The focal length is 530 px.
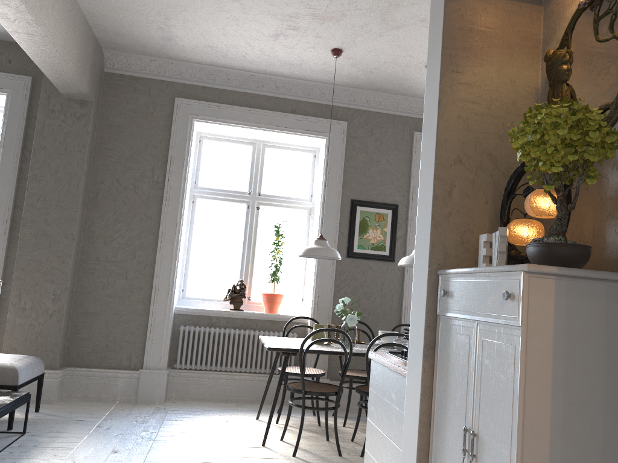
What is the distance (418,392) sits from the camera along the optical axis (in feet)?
6.92

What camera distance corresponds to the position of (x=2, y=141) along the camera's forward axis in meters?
4.99

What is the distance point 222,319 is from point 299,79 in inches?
101

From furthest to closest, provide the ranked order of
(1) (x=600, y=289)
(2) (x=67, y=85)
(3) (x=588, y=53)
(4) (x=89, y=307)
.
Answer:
(4) (x=89, y=307) → (2) (x=67, y=85) → (3) (x=588, y=53) → (1) (x=600, y=289)

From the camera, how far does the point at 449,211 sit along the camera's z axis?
2181mm

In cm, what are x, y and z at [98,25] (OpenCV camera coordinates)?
(-203, -179, 464)

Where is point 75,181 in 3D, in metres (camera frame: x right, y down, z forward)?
(-2.36, -0.46, 4.91)

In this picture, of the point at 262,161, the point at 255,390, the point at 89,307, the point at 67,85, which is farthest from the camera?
the point at 262,161

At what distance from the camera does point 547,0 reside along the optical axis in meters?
2.33

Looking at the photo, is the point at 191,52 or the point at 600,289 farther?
the point at 191,52

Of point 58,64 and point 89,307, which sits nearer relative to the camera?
point 58,64

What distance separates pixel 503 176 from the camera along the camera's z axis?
224 centimetres

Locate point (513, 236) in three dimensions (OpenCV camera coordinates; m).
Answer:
(0.67, 0.02, 1.98)

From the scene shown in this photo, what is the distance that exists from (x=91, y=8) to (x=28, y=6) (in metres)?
1.09

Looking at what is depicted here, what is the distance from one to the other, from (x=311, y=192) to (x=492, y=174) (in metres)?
3.82

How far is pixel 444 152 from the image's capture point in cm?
220

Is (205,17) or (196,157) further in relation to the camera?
(196,157)

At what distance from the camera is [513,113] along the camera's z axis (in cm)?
228

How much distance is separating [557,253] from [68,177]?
4565 millimetres

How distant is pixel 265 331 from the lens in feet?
17.9

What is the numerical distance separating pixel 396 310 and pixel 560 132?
415 cm

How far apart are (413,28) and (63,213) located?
3.47 meters

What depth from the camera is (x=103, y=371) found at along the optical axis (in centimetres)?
494
